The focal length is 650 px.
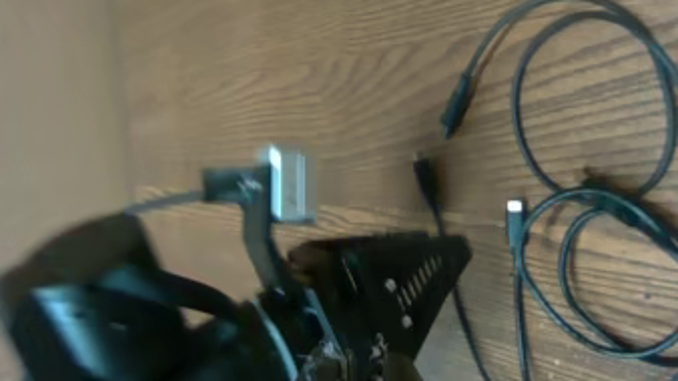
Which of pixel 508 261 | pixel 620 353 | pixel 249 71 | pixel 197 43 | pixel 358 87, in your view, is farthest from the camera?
pixel 197 43

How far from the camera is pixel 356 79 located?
1.666ft

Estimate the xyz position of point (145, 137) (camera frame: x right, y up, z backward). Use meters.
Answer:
(-0.259, 0.073, -0.888)

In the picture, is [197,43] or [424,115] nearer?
[424,115]

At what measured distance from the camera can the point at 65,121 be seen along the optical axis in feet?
2.945

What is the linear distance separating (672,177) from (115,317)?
0.880 ft

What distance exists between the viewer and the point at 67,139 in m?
0.902

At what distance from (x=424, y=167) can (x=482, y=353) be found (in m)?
0.132

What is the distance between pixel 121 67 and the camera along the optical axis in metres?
0.929

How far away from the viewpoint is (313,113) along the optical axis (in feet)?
1.841

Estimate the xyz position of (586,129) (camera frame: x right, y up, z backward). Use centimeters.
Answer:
(13.7, 3.4, -35.1)

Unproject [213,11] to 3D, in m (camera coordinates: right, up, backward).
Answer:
(-0.132, 0.191, -0.685)

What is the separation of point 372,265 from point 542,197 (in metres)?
0.119

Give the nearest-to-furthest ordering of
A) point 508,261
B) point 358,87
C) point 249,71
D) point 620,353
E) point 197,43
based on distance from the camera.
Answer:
point 620,353
point 508,261
point 358,87
point 249,71
point 197,43

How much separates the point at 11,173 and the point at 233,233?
35.6 cm

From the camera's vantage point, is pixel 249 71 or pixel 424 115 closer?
pixel 424 115

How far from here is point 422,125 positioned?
454mm

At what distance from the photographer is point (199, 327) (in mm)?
327

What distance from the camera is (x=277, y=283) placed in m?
0.344

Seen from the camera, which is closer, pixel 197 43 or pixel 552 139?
pixel 552 139

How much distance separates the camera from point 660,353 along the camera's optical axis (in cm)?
33.6

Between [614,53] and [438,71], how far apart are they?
0.131 m

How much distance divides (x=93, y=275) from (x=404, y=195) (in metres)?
0.256
